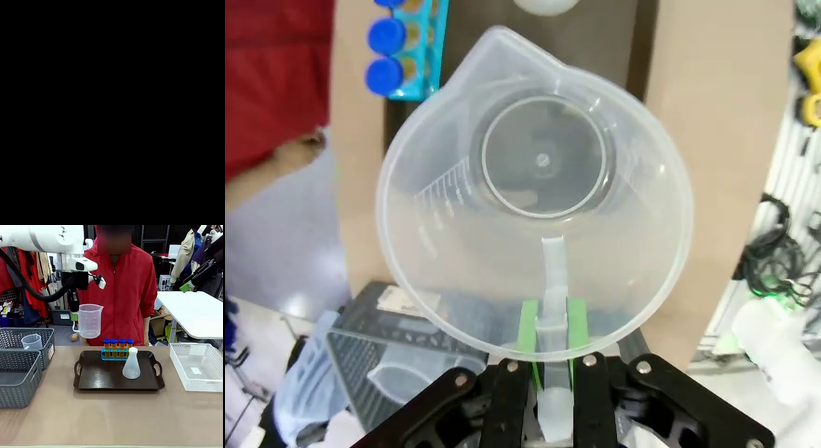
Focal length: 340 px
more distant: the point at [781, 169] or the point at [370, 113]: The point at [781, 169].
more distant: the point at [284, 245] or the point at [682, 113]: The point at [284, 245].
more distant: the point at [283, 421] or the point at [789, 261]: The point at [283, 421].
